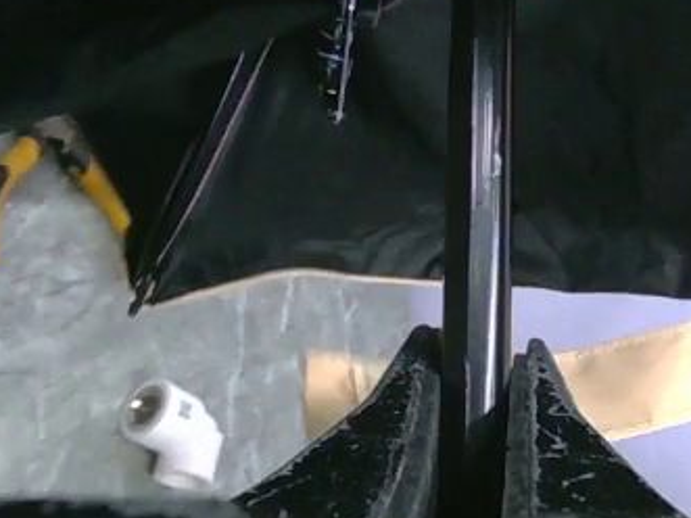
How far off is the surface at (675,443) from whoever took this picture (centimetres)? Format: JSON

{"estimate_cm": 77.5}

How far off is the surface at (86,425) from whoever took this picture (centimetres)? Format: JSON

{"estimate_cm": 54.0}

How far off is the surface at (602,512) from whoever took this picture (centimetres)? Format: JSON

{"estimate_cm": 7.9}

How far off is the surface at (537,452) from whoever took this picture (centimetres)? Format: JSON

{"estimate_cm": 9.4}

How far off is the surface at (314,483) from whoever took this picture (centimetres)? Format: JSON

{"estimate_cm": 8.9}

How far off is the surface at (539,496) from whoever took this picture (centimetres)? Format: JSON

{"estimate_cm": 8.3}

